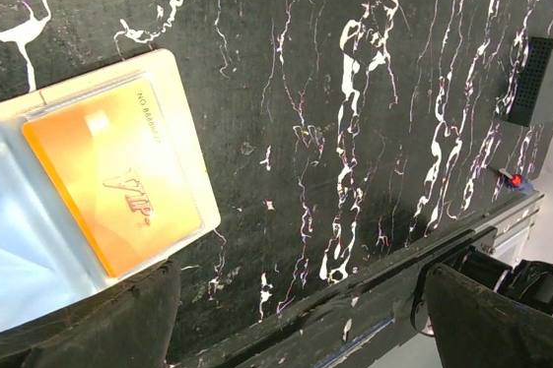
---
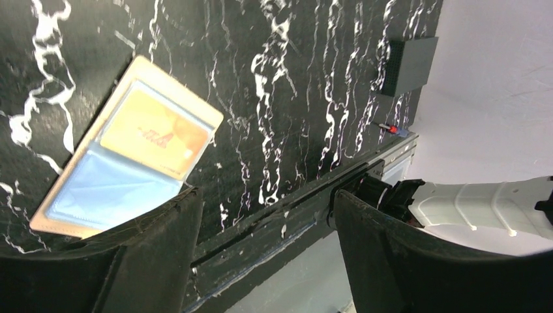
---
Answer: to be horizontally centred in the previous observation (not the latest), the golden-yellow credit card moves right.
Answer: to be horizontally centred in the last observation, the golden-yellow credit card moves right.
